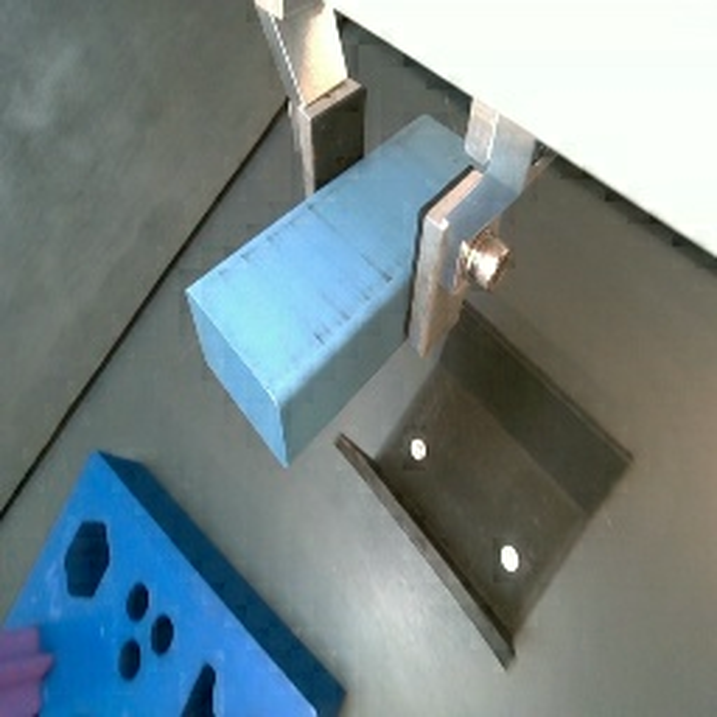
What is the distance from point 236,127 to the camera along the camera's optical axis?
16.42 inches

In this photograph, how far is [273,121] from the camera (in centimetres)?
43.5

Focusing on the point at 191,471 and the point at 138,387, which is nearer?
the point at 191,471

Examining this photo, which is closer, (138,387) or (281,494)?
(281,494)

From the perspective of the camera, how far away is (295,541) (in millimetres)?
323

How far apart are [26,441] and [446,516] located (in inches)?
15.47

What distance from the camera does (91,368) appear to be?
0.42m

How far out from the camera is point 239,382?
0.12 meters

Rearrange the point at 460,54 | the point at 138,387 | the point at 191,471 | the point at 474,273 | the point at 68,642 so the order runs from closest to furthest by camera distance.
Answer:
the point at 460,54, the point at 474,273, the point at 68,642, the point at 191,471, the point at 138,387

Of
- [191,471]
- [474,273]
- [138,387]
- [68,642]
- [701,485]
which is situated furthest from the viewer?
[138,387]

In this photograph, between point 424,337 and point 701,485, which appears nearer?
point 424,337

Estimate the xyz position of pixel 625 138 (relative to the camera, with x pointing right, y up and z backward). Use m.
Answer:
(0.040, 0.024, -0.063)

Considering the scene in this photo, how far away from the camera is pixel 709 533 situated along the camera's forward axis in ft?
0.81

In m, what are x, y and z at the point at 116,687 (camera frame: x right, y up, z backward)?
(-0.154, -0.161, -0.285)

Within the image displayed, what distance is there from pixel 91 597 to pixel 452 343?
0.973 ft

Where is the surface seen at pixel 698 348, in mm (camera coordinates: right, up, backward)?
(217, 6, -270)

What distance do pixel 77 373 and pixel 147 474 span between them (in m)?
0.12

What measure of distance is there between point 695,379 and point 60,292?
500 millimetres

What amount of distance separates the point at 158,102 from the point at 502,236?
31.3 centimetres

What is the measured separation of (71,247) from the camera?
1.293 ft

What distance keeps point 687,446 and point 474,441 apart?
123 millimetres

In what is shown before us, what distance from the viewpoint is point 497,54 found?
7.3cm

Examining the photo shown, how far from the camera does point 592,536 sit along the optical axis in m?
0.26
